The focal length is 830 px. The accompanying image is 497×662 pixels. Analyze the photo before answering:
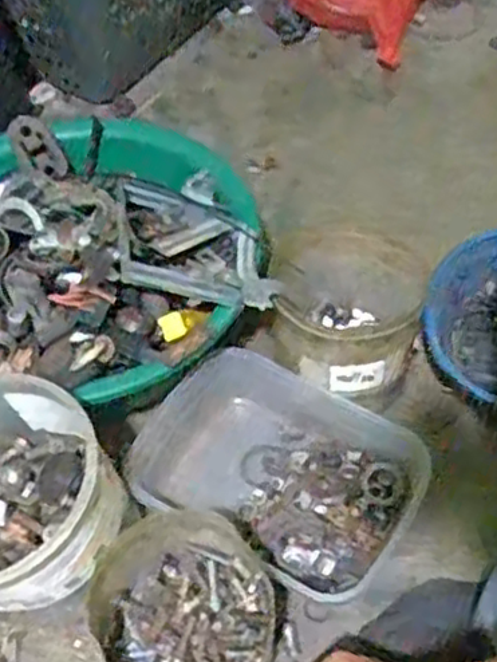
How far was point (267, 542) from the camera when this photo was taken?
72.0cm

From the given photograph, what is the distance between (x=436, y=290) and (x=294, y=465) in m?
0.222

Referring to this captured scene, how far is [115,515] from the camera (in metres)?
0.644

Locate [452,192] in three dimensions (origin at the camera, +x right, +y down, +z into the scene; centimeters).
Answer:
(25.7, -17.4, 103.7)

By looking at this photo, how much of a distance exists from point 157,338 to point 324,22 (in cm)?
62.9

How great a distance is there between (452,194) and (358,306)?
0.922 ft

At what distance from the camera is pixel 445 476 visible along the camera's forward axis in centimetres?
74.5

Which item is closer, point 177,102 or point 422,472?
point 422,472

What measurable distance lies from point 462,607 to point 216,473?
0.842ft

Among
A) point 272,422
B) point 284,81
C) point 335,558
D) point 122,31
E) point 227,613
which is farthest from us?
point 284,81

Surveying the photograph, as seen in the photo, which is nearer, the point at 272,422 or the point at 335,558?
the point at 335,558

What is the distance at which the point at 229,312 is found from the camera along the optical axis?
713mm

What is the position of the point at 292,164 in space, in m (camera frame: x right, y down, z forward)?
(0.061, -0.224, 1.126)

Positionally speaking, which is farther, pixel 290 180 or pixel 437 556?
pixel 290 180

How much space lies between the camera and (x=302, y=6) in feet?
3.754

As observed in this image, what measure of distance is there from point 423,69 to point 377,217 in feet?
0.697

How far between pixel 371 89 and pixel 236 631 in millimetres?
758

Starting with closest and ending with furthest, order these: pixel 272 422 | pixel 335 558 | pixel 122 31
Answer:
pixel 335 558
pixel 272 422
pixel 122 31

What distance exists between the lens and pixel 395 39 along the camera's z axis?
108.2 cm

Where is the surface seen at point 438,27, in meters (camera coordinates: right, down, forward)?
(0.246, -0.390, 1.074)

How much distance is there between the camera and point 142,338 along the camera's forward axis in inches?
28.07

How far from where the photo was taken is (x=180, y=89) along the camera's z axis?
1.079 meters

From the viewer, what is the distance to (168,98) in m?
1.079
